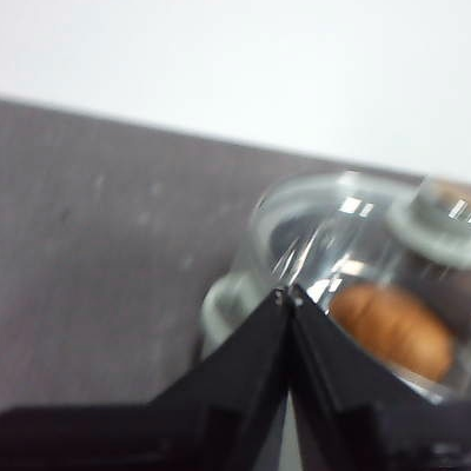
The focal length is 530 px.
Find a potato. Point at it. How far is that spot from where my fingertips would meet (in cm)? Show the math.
Where the fingertips would meet: pixel (287, 301), depth: about 13.3 cm
Potato: pixel (391, 327), depth: about 35.9 cm
Forward = object depth - fingertip depth = 35.9 - 13.3 = 22.6 cm
Right of the fingertips: about 7.0 cm
Down from the fingertips: about 6.3 cm
Distance = sqrt(forward^2 + right^2 + down^2) = sqrt(22.6^2 + 7.0^2 + 6.3^2) = 24.5 cm
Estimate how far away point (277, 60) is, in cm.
80.5
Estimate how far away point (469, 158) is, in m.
1.008
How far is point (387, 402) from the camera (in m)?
0.078
